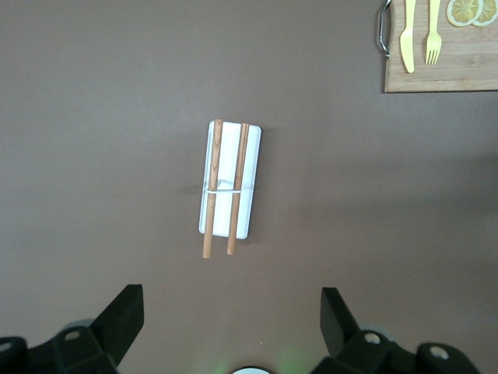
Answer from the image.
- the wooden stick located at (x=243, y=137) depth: 51.9 cm
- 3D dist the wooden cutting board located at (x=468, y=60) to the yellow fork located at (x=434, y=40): 7.8 cm
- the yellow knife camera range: 55.7 cm
